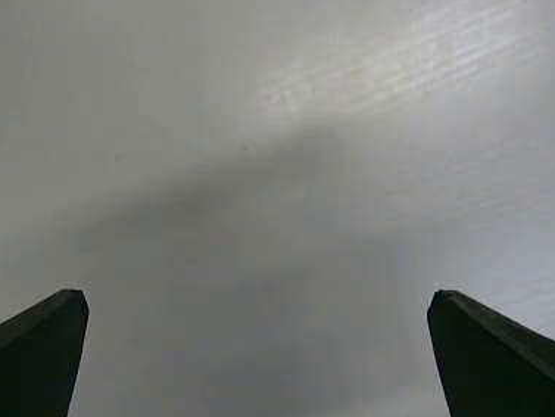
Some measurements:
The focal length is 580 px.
**Question:** Distance of the spot at pixel <218, 339> from the lens (centimetres)? Leave out the unit.
**Answer:** 29

**Question:** How far apart, point to point, are the spot at pixel <387, 380> and the spot at pixel <33, 400> (centimetres)? Leave out the unit.
**Answer:** 21

**Question:** How much distance separates the camera from the spot at pixel <69, 193> (centimetres)? Leave out the unit.
**Answer:** 28

**Question:** 20 cm: is the spot at pixel <387, 380> farther than that from the camera? Yes or no?
**Answer:** Yes.

**Question:** Depth reading at the spot at pixel <264, 373> (centimetres)? Leave out the unit.
**Answer:** 29

**Question:** Can you estimate how far the spot at pixel <39, 261> is from the spot at pixel <218, 339> (centimetres)? Leave out the unit.
**Answer:** 10

**Question:** how far apart the spot at pixel <264, 373> and the spot at pixel <69, 193>
[centimetres] Leave out the unit.
**Answer:** 13

